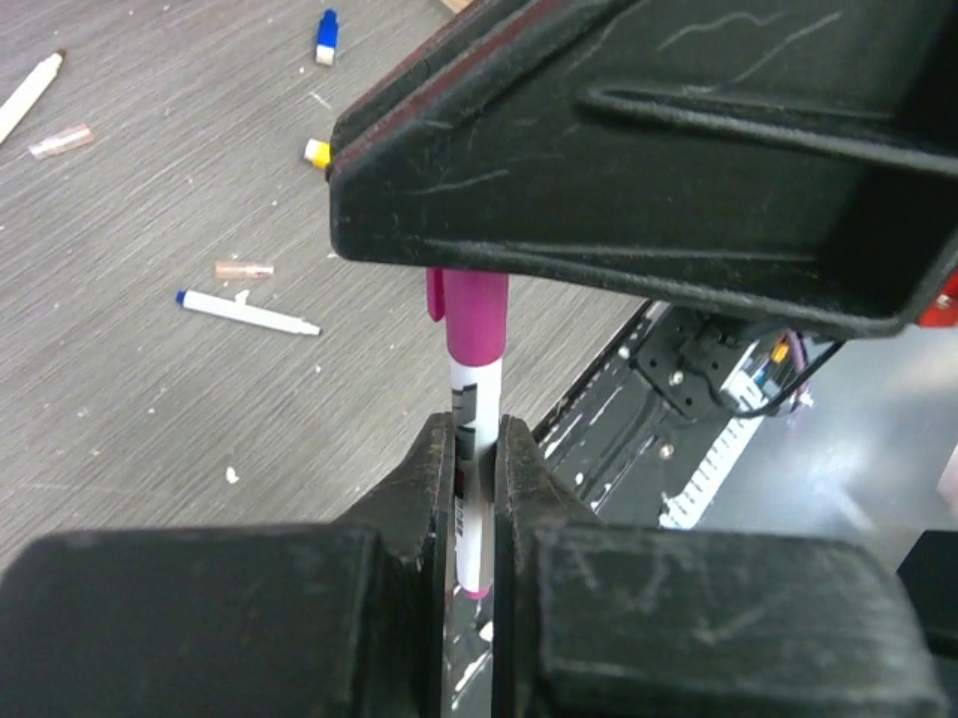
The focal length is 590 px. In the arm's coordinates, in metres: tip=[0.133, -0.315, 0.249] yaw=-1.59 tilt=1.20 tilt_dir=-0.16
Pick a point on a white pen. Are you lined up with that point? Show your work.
White pen: at (190, 299)
Where the gripper would land if lowered straight down: (470, 428)
Offset right in the image ≈ -0.100 m
Offset up in the image ≈ 0.105 m
Image right, in the arm's axes = (cos(yaw), sin(yaw)) = (cos(-1.59), sin(-1.59)) = (-0.019, -1.000)
Image up, in the arm's axes = (-sin(yaw), cos(yaw)) = (1.000, -0.019)
Move = offset right × image right + offset up × image up = -0.100 × (-0.019, -1.000) + 0.105 × (1.000, -0.019) = (0.107, 0.098) m
Goal = tip + move = (0.133, -0.315) + (0.107, 0.098) = (0.240, -0.217) m
Length of the move = √(0.107² + 0.098²) = 0.145 m
Lined up (within 0.02 m)? 0.145 ≥ 0.02, so no
